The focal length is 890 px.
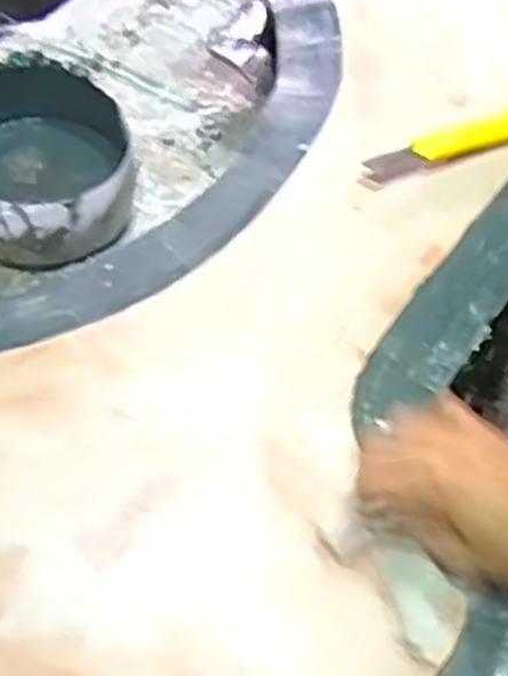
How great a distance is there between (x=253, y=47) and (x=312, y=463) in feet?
1.773

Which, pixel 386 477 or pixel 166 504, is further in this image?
pixel 166 504

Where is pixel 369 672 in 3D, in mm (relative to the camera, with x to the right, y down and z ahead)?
(61, 178, 455)

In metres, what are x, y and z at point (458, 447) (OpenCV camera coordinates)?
(0.110, 0.059, 0.470)

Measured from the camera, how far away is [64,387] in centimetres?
55.8

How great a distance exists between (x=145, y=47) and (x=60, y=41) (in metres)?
0.091

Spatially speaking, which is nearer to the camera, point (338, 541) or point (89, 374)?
point (338, 541)

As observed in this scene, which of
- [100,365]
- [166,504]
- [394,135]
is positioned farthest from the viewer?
[394,135]

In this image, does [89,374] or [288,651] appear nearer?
[288,651]

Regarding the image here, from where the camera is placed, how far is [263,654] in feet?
1.507

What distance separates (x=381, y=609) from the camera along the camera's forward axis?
0.475 m

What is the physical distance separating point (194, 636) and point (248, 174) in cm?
35.6

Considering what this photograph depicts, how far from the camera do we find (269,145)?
0.704 metres

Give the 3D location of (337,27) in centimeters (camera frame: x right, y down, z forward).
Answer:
(7.1, -25.6, 77.7)

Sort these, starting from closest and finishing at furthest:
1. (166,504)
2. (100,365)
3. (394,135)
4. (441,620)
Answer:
(441,620) → (166,504) → (100,365) → (394,135)

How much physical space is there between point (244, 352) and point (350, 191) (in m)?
0.158

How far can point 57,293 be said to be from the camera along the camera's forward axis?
62.5 centimetres

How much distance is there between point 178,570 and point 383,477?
0.417 ft

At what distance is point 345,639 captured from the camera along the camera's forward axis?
1.525 ft

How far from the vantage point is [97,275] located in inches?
24.74

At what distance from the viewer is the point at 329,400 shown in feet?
1.844

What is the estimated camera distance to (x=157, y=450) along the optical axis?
1.748 feet

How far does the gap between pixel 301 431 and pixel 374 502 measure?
0.300 ft
